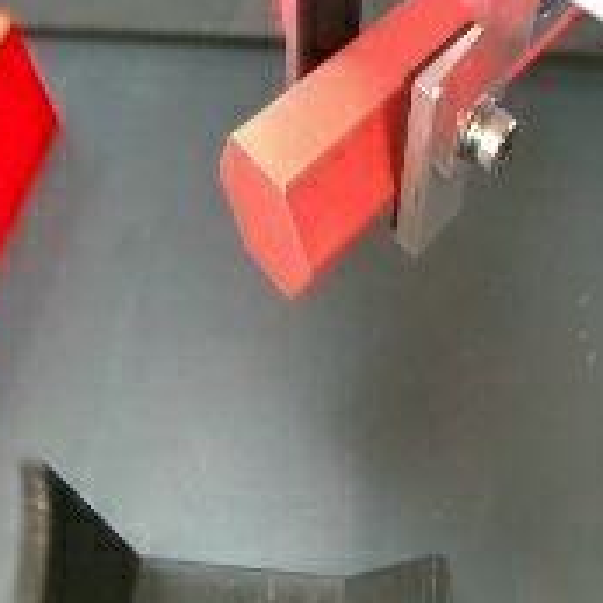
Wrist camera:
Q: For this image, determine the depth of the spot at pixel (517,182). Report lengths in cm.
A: Around 25.2cm.
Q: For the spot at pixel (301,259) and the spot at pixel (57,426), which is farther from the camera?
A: The spot at pixel (57,426).
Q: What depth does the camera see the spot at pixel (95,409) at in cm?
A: Around 22.3cm.
